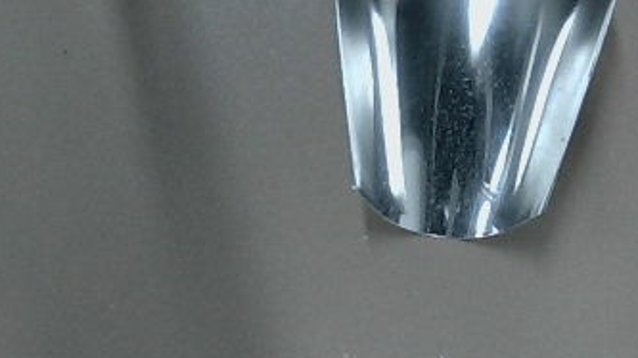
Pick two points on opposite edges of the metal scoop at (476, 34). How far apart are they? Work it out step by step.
Physical size ≈ 9.2 cm
Edges: (340, 34), (604, 34)
Apparent size = 604 - 340 = 264 px
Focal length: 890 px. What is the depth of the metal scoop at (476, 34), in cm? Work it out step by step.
Depth = focal length * physical size / apparent size = 890 * 9.2 / 264 = 31.0 cm
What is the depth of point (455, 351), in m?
0.335
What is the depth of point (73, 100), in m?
0.332
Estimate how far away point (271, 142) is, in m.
0.333
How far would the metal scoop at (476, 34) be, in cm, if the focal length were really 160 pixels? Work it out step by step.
Depth = focal length * physical size / apparent size = 160 * 9.2 / 264 = 5.6 cm
